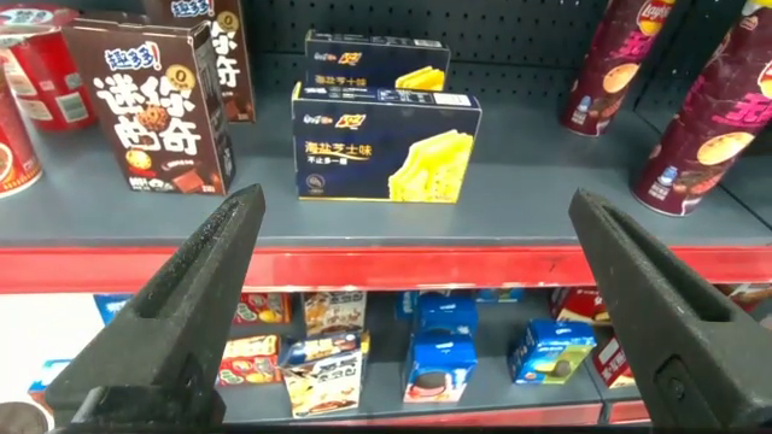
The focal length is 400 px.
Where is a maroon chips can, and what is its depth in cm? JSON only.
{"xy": [633, 18], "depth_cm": 45.1}
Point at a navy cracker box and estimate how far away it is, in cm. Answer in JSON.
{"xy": [384, 139], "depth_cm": 35.2}
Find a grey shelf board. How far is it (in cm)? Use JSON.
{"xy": [79, 210], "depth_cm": 35.1}
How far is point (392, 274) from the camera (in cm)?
37.1
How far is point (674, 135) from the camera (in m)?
0.406
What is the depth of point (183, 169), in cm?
35.9
